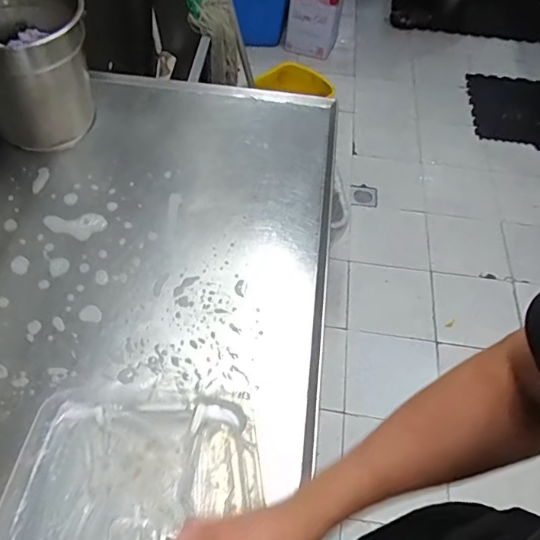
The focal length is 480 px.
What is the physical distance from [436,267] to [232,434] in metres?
1.523

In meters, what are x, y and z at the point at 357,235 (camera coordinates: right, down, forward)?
(0.356, -0.138, 2.021)

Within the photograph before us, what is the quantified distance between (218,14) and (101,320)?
111.0 centimetres

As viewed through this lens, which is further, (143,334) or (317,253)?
(317,253)

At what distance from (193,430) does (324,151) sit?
0.555m

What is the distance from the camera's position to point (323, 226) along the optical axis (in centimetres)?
79.7

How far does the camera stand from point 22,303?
2.217 feet

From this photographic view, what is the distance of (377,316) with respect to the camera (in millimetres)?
1820

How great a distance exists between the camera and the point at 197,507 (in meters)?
0.522

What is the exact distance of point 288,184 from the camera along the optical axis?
84.1 cm

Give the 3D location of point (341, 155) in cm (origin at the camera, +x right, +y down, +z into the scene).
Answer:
(30.8, -49.6, 216.1)

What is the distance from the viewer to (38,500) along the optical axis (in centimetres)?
48.4

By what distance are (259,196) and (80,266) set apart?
12.59 inches

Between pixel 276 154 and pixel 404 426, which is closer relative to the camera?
pixel 404 426

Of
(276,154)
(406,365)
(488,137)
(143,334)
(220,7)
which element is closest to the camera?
(143,334)

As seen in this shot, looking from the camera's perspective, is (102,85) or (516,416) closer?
(516,416)

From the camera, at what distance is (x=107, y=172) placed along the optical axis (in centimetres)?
84.2

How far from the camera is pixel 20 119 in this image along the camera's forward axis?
32.71 inches

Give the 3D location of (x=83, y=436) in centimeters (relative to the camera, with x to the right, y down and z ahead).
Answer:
(-22.2, 19.9, 54.7)

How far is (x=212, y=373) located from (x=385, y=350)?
1107mm

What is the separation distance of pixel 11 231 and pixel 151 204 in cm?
23.0

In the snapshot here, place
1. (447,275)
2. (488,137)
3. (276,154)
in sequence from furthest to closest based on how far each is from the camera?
(488,137)
(447,275)
(276,154)

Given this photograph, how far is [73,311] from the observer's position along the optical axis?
2.221ft
